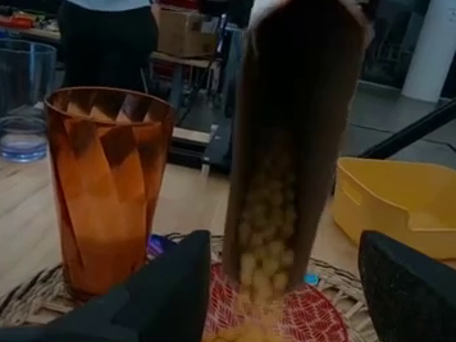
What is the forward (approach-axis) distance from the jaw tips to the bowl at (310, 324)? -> 13.2 centimeters
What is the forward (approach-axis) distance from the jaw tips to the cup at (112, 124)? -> 16.1 centimeters
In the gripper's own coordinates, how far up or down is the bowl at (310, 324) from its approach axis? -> down: 13.1 centimeters
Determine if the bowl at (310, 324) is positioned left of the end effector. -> no
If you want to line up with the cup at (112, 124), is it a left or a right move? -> left
